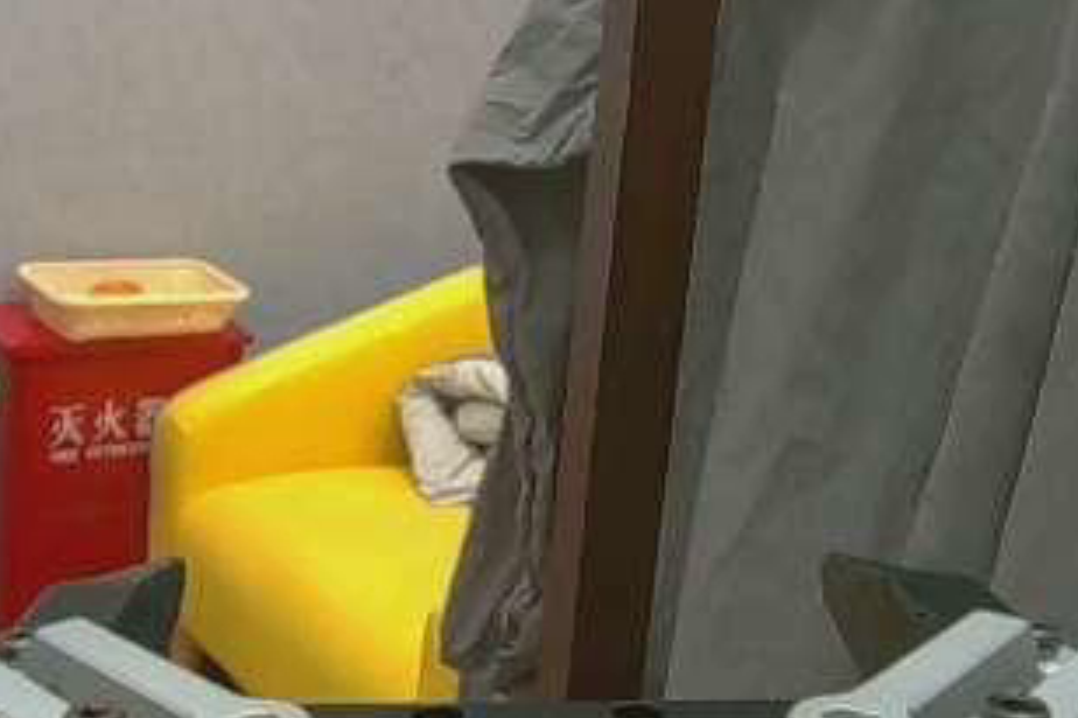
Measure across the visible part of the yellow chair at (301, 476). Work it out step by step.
Physical size ≈ 36.7 cm
Opposite edges: (157, 463), (414, 487)
Apparent size = sqrt((414 - 157)^2 + (487 - 463)^2) = 258 px
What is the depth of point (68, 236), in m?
2.028
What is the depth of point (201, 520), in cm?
190.9
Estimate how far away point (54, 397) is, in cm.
189.2
